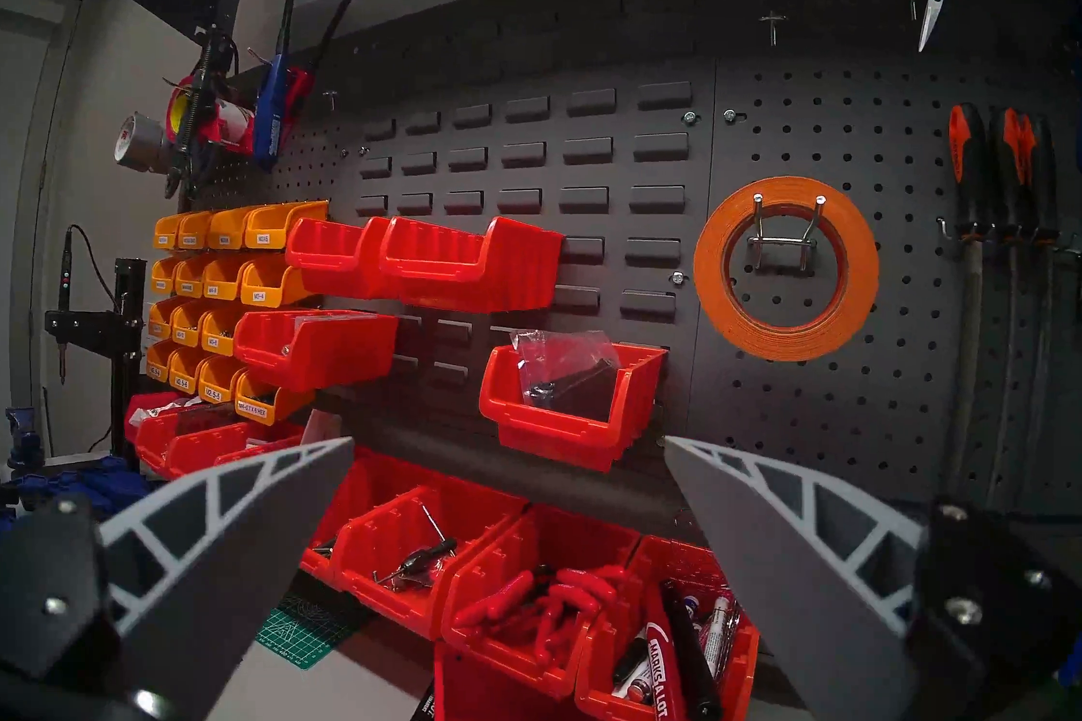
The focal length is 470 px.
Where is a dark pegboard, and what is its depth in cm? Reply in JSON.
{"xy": [891, 392], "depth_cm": 34.2}
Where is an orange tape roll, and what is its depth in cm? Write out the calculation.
Position in the image: (787, 335)
Endpoints: (693, 268), (879, 268)
Size in the image = 879 - 693 = 186 px
Physical size ≈ 11.3 cm
Distance from the camera = focal length · physical size / size in the image = 470 · 11.3 / 186 = 28.6 cm
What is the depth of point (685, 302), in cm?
42.5
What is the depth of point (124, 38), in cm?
136.7
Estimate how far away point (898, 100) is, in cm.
33.6
